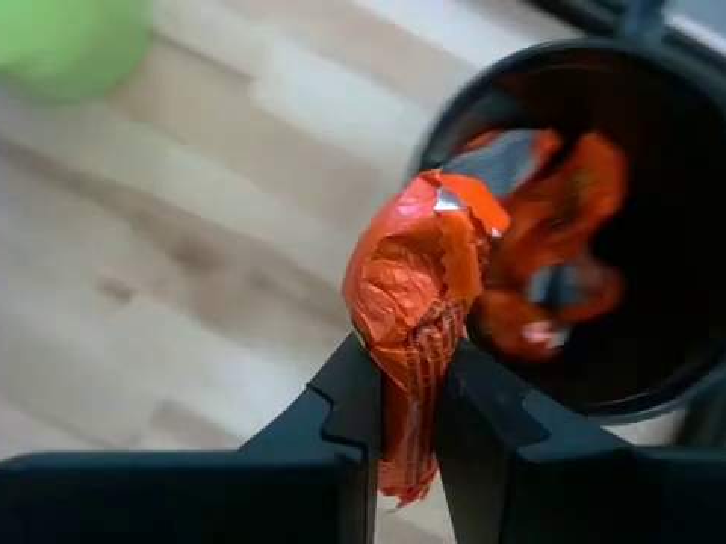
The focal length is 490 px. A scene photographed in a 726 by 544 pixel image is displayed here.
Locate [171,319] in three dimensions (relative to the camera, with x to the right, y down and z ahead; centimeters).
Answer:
(-11.1, 2.8, 28.6)

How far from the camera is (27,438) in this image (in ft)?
0.913

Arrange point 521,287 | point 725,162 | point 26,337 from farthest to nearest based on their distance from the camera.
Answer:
point 26,337 → point 521,287 → point 725,162

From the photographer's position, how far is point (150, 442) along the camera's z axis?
11.07 inches

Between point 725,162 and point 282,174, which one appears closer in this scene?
point 725,162

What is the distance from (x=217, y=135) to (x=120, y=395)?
6.36 inches

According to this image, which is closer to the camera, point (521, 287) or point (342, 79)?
point (521, 287)

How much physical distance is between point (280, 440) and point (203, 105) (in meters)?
0.278

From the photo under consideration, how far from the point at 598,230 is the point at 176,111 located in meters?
0.253

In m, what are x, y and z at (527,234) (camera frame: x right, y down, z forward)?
(0.086, -0.019, 0.256)

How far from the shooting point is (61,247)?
0.939 ft

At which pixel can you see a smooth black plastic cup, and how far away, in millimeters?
(705,227), 215 millimeters

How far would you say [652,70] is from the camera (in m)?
0.193

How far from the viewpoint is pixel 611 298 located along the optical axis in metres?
0.266

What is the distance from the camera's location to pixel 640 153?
23.4cm

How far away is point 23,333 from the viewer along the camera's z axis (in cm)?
28.2

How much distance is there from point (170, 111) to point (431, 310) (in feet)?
0.868

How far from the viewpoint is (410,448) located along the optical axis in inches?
3.59
